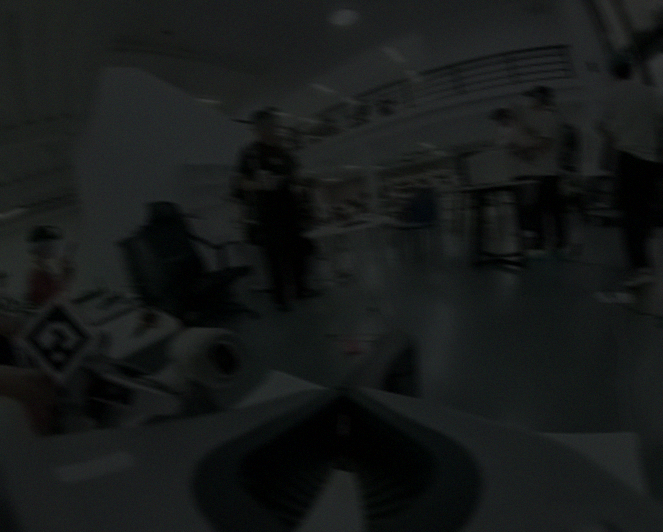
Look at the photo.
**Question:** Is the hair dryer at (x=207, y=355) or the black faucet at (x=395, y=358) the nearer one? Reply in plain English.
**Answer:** The black faucet is closer.

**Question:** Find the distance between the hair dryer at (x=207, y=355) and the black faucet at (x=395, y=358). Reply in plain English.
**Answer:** 0.2 m

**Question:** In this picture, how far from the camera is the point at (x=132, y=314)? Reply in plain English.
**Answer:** I'd estimate 1.1 m.

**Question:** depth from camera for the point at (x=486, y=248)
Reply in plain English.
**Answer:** It's about 2.4 m away.

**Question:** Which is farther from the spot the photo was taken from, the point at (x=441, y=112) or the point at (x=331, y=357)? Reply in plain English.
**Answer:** I'd go with the point at (x=441, y=112).

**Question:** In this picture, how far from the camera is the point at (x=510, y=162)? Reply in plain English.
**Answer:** It's 1.5 m away.

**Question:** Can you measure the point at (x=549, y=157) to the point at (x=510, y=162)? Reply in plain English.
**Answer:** About 0.5 m.

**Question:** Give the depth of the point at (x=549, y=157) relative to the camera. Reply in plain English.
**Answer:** 1.5 m from the camera.

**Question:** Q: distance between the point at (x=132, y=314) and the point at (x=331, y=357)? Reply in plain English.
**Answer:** About 1.2 m, straight-line.

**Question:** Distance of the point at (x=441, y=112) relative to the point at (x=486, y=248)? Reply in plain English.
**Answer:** 3.7 m

